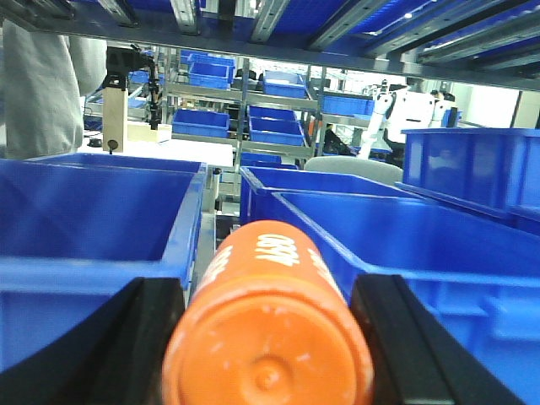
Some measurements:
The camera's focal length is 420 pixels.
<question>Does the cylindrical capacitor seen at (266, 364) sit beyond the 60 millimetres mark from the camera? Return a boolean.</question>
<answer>True</answer>
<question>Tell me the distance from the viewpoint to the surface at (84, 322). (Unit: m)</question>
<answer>The surface at (84, 322) sits about 0.089 metres away.</answer>
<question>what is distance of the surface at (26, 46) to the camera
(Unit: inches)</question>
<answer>Roughly 49.3 inches from the viewpoint.</answer>
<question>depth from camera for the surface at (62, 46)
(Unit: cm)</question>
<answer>The camera is 132.0 centimetres from the surface at (62, 46).</answer>
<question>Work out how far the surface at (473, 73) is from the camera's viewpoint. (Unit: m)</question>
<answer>1.000 metres from the camera.</answer>
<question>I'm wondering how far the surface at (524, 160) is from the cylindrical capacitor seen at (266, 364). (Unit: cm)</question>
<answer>Best guess: 79.4 centimetres.</answer>
